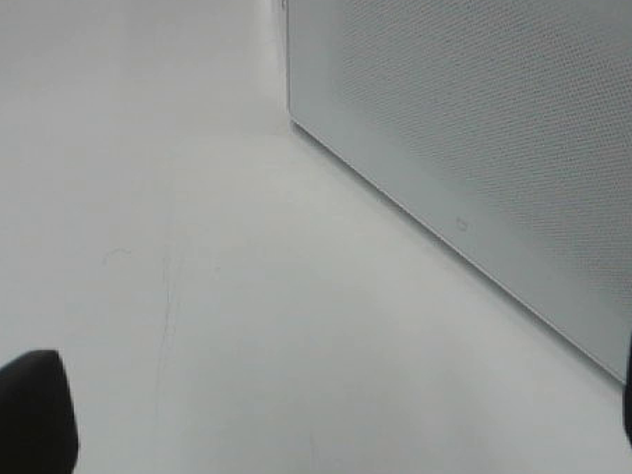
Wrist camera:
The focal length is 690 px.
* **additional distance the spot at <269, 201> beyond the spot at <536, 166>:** 14.2 centimetres
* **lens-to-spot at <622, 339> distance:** 37.6 centimetres
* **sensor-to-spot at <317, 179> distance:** 51.4 centimetres
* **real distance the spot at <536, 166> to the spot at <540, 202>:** 2.3 centimetres
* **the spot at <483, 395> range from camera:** 40.2 centimetres
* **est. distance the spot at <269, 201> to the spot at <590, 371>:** 24.2 centimetres
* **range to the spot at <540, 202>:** 36.9 centimetres
